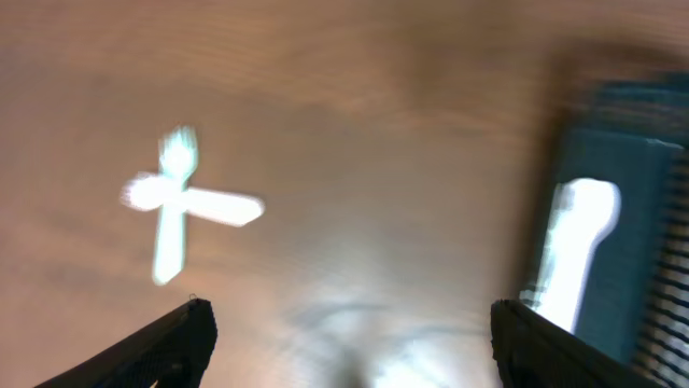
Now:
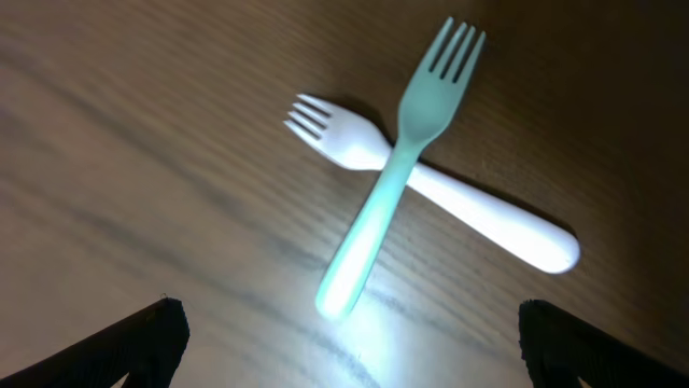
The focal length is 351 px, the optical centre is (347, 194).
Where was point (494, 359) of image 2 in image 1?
[252, 268]
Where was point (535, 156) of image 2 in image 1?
[234, 168]
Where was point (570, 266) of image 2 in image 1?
[264, 211]
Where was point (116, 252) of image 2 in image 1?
[69, 279]
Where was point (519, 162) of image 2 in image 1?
[229, 172]
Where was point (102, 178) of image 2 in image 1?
[55, 241]
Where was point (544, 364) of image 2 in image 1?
on the gripper
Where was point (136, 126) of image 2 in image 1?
[66, 210]
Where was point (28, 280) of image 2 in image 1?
[25, 313]
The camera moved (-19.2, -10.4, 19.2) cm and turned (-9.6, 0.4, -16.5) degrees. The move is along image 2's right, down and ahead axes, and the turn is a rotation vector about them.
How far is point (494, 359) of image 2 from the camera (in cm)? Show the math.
Match in image 1: (252, 268)
Lens distortion: small
Corrected for the turn = (252, 268) rotated by (9.6, -0.4, 16.5) degrees = (242, 179)
Parallax in x = 242 - 494 = -252 px
Pixels from centre = 242 - 347 = -105 px
Depth = (focal length × move right - pixels from centre × move ahead) / parallax = (351 × (-19.2) - (-105) × 19.2) / (-252) = (-6739.2 - (-2016)) / (-252) = -4723.2 / (-252) = 18.7 cm
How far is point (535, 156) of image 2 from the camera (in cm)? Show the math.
Match in image 1: (234, 168)
Lens distortion: small
Corrected for the turn = (234, 168) rotated by (9.6, -0.4, 16.5) degrees = (248, 75)
Parallax in x = 248 - 535 = -287 px
Pixels from centre = 248 - 347 = -99 px
Depth = (focal length × move right - pixels from centre × move ahead) / parallax = (351 × (-19.2) - (-99) × 19.2) / (-287) = (-6739.2 - (-1900.8)) / (-287) = -4838.4 / (-287) = 16.9 cm
